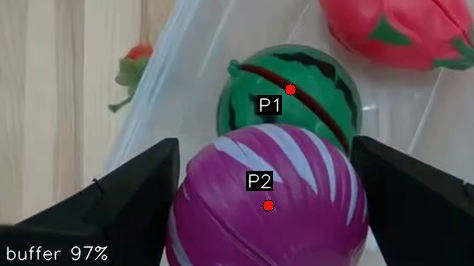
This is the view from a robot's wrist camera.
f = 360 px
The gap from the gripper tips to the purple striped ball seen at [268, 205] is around 3.5 cm.
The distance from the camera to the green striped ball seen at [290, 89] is 13.5 cm.
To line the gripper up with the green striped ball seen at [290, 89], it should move 1.2 cm to the right and 0.9 cm up.
